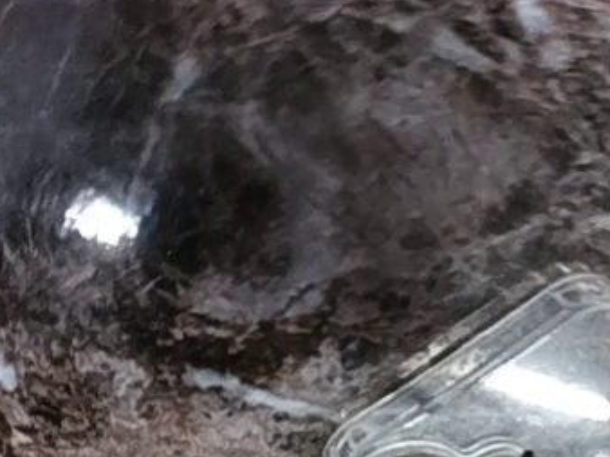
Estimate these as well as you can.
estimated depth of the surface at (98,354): 4.5 in
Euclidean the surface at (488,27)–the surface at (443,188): 1.2 in
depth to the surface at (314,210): 4.2 in
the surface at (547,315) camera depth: 4.6 in
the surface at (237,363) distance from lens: 4.6 in
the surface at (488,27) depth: 3.9 in
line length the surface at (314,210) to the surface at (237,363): 1.3 in
